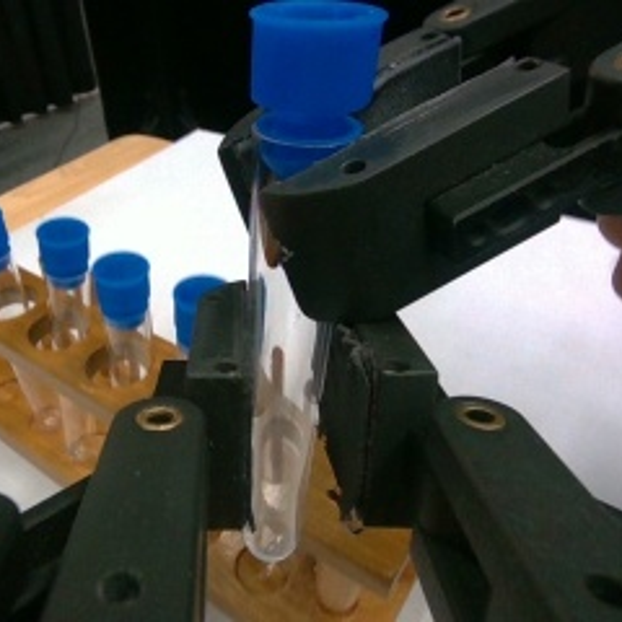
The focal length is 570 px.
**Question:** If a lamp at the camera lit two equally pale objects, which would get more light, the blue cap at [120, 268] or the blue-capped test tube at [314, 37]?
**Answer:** the blue-capped test tube

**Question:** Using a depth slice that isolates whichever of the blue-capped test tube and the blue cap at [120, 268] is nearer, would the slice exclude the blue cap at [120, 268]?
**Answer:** yes

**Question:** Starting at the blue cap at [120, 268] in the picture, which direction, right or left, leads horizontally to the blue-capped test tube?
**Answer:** right

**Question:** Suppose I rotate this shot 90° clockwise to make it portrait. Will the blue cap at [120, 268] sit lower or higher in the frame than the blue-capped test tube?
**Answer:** higher

